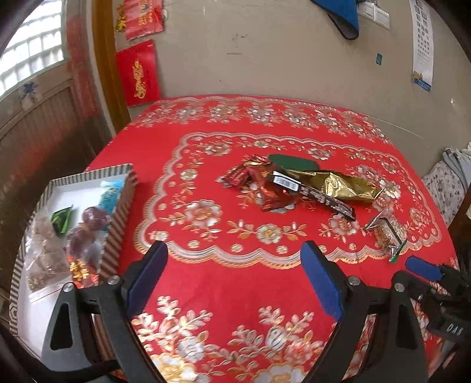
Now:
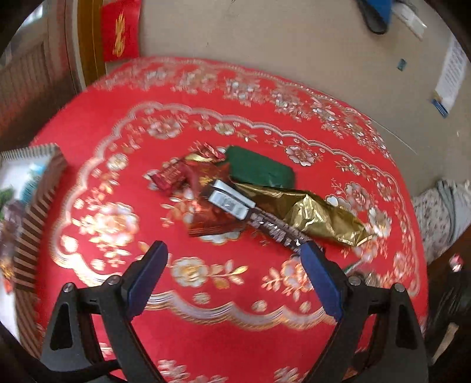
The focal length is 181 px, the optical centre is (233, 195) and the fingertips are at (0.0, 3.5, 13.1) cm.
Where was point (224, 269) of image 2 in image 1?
[291, 228]
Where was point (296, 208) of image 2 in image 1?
[326, 182]
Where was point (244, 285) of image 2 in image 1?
[307, 236]
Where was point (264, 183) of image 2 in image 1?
[301, 172]
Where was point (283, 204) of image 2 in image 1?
[317, 181]
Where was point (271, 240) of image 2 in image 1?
[316, 206]
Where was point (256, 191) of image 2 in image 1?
[299, 173]
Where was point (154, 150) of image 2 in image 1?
[216, 164]
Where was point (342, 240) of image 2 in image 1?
[363, 196]
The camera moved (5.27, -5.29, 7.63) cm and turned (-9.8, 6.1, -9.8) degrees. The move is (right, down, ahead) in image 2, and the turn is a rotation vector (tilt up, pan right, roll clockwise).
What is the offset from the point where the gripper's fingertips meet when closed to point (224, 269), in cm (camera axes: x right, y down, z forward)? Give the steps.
In image 1: (291, 228)
Lens distortion: small
With the camera's turn undone = (291, 228) rotated by (9.8, -6.1, 9.8) degrees = (266, 204)
Parallax in y = 204 - 269 = -65 px
Pixels from centre = 204 - 195 = 9 px
Depth = (focal length * move down - pixels from centre * move ahead) / parallax = (181 * (-5.29) - 9 * 7.63) / (-65) = (-957.49 - 68.67) / (-65) = -1026.16 / (-65) = 15.8 cm
Right of the camera: about -0.8 cm
Down from the camera: about 6.9 cm
From the fingertips = (right, down, depth) - fingertips = (-0.8, 6.9, 15.8) - (0.0, 3.5, 13.1) = (-0.8, 3.4, 2.7) cm
Would the fingertips close on that exact spot? no
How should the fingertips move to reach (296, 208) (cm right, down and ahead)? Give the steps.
In image 1: (326, 182)
Lens distortion: large, but it mostly cancels out here
With the camera's turn undone = (326, 182) rotated by (9.8, -6.1, 9.8) degrees = (308, 166)
Parallax in y = 166 - 208 = -42 px
Pixels from centre = 166 - 195 = -29 px
Depth = (focal length * move down - pixels from centre * move ahead) / parallax = (181 * (-5.29) - (-29) * 7.63) / (-42) = (-957.49 - (-221.27)) / (-42) = -736.22 / (-42) = 17.5 cm
Right of the camera: about 6.4 cm
Down from the camera: about 1.4 cm
From the fingertips = (right, down, depth) - fingertips = (6.4, 1.4, 17.5) - (0.0, 3.5, 13.1) = (6.4, -2.1, 4.4) cm
Would the fingertips close on that exact spot? no
